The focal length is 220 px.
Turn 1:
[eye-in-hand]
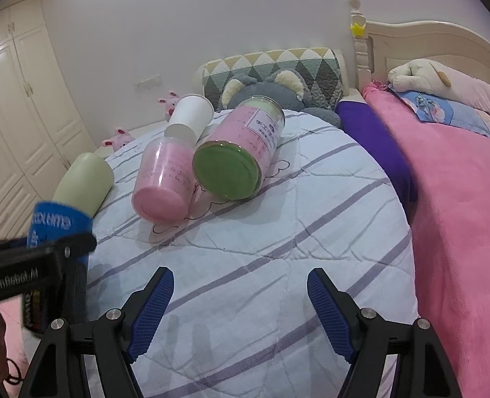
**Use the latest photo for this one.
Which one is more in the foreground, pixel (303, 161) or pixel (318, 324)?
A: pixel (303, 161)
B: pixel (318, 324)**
B

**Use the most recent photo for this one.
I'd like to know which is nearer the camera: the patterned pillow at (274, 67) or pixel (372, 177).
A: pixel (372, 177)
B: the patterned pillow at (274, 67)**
A

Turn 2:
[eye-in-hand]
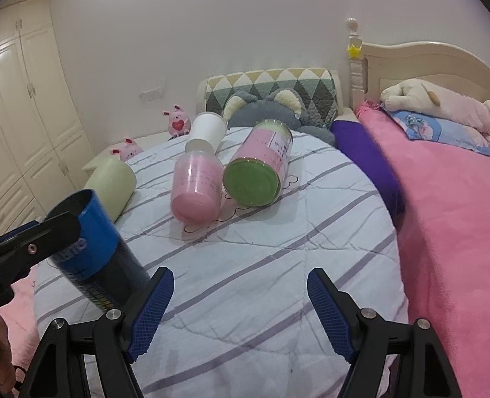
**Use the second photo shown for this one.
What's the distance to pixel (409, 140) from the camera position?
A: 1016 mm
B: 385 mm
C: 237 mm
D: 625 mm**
D

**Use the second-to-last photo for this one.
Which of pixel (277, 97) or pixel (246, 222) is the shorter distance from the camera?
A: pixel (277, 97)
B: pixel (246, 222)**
B

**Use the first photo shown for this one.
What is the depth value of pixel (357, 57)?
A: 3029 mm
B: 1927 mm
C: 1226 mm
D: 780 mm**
D

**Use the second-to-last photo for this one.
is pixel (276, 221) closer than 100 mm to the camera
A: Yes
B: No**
B

